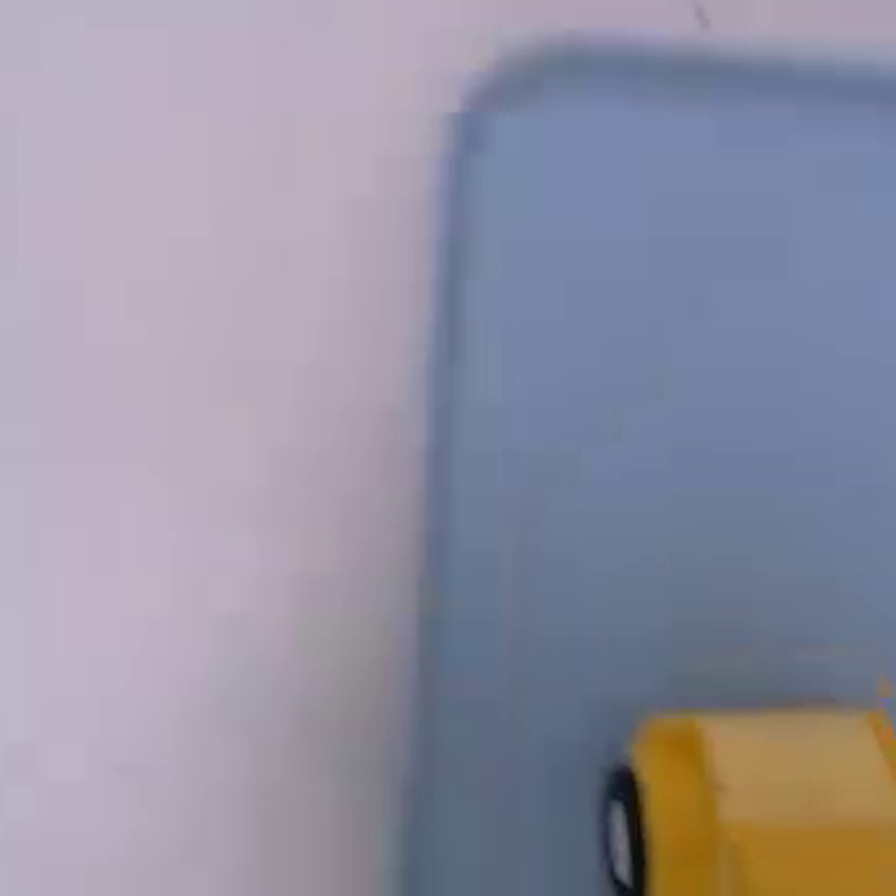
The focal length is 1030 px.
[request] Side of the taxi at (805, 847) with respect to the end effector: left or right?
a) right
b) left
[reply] a
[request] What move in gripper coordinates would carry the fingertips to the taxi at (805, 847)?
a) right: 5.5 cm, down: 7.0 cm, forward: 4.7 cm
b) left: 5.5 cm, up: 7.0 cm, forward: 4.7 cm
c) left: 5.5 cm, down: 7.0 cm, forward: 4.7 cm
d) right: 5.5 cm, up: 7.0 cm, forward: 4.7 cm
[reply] a
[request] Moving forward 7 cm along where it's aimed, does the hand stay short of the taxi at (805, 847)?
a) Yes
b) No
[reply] b
